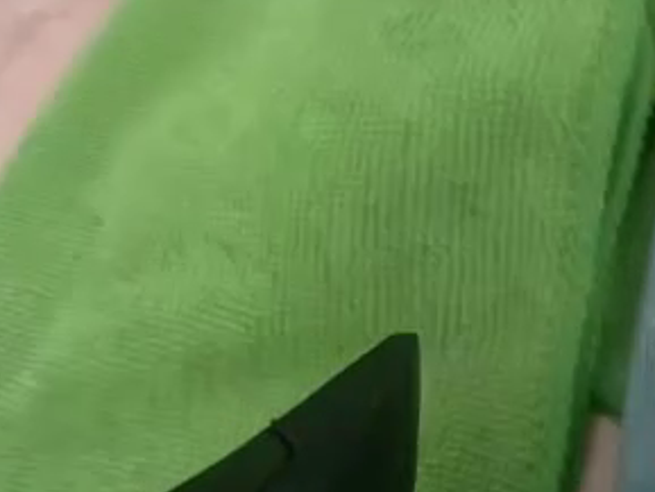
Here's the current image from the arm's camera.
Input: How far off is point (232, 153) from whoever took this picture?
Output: Looks like 0.154 meters.
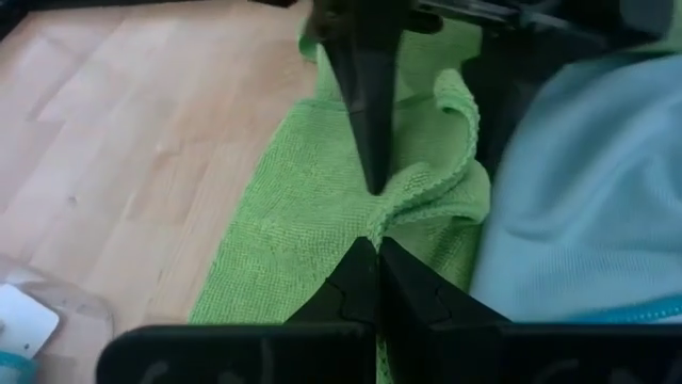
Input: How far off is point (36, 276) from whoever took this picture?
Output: Looks like 0.202 meters.
